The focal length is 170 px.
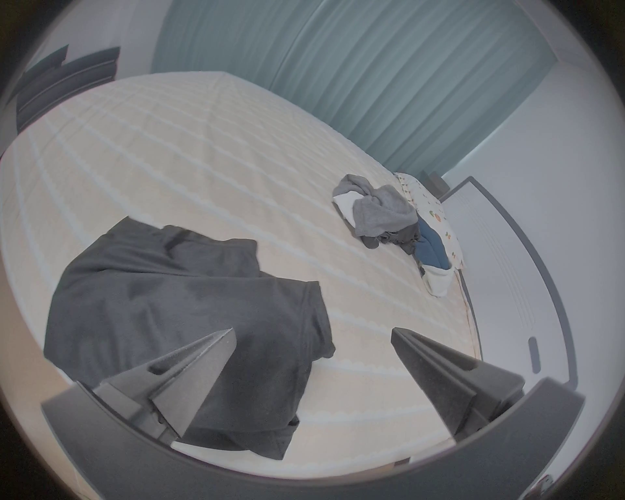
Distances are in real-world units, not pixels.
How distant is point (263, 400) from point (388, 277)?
35.9cm

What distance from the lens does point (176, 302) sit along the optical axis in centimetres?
14.5

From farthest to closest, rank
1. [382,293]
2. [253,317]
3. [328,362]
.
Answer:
[382,293]
[328,362]
[253,317]

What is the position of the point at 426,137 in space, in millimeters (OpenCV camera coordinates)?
(984, -969, 1112)

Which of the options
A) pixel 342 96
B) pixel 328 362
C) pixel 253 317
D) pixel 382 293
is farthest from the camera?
pixel 342 96

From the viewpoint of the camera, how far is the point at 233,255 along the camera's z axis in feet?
0.691

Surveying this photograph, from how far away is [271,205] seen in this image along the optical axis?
30.8cm

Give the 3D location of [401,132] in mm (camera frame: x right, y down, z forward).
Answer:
(758, -993, 1142)

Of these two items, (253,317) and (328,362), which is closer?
(253,317)

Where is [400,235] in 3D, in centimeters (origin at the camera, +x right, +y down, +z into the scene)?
(25.9, -4.4, 45.8)

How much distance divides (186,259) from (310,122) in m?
0.955

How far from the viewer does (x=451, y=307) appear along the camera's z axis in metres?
0.530

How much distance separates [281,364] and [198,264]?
0.507 ft

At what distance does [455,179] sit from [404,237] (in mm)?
1309

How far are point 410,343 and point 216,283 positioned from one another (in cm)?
19.6

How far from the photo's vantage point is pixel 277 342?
182 millimetres

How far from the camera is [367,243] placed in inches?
15.77

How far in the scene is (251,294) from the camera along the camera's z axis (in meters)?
0.198

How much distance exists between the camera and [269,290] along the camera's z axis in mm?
213

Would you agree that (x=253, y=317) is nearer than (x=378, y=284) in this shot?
Yes

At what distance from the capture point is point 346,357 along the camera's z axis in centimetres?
22.9

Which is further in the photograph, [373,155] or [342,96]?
[373,155]

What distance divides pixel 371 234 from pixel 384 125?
4.396ft
